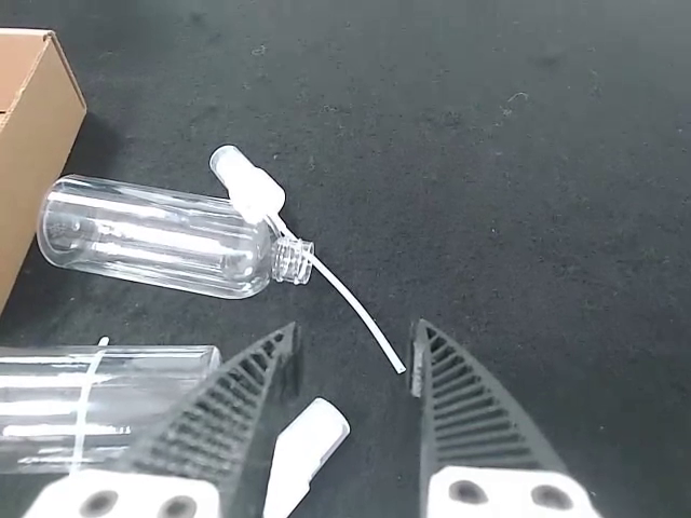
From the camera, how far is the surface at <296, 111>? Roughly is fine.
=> Approx. 29 cm
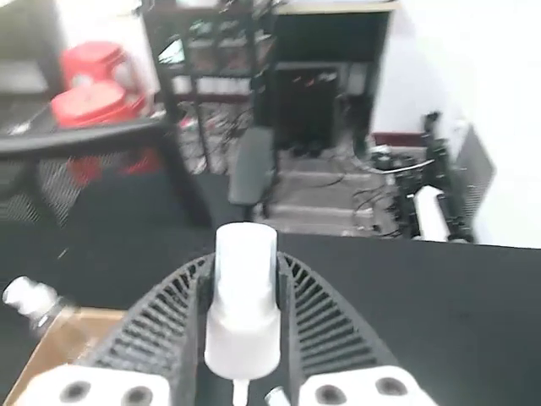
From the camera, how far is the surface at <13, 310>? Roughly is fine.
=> Approx. 48 cm
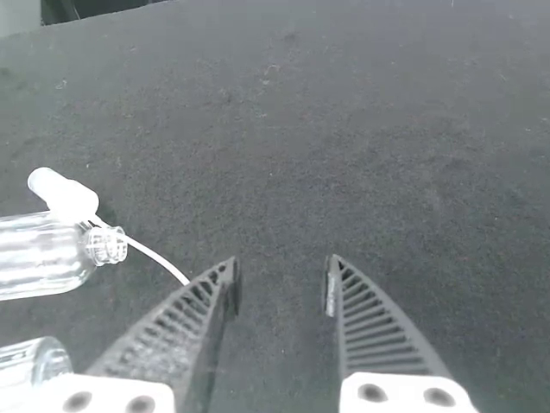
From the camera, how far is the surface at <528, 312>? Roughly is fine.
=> Approx. 18 cm
